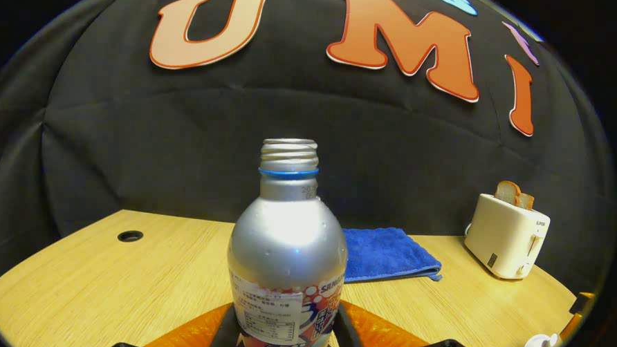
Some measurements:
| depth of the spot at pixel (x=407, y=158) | 49.3 centimeters |
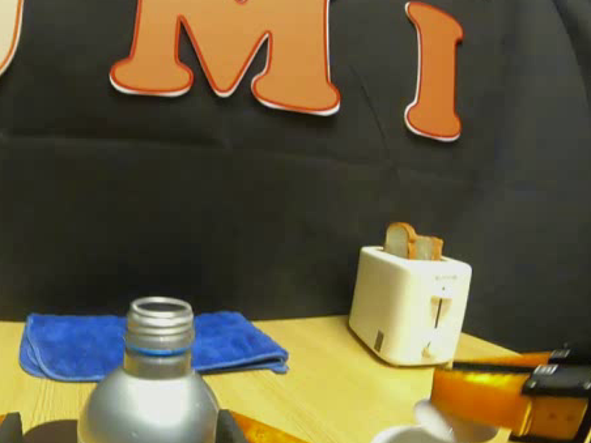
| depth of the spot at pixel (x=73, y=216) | 56.9 centimeters |
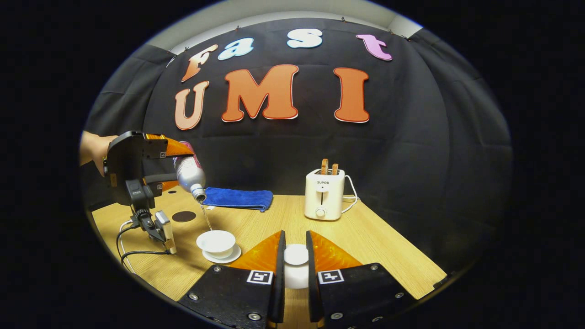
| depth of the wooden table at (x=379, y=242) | 27.3 centimeters |
